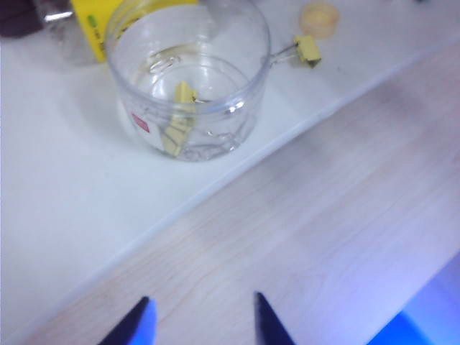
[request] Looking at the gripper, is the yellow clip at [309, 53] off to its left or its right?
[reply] Right.
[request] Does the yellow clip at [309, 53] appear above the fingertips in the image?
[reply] Yes.
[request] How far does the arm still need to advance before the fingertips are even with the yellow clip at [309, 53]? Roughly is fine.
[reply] 21 centimetres.
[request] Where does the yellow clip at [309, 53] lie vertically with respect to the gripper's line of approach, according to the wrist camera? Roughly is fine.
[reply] Up 4 centimetres.
